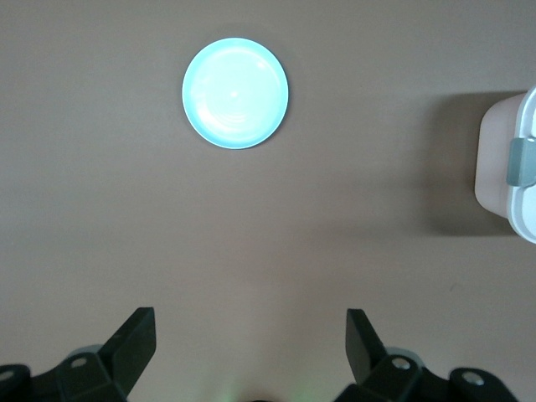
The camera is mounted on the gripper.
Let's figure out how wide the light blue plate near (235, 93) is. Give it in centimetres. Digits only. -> 18.7
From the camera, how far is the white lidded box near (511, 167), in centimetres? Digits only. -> 44.0
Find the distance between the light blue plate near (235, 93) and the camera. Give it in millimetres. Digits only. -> 574
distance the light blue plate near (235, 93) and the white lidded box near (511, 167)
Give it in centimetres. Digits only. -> 43.9
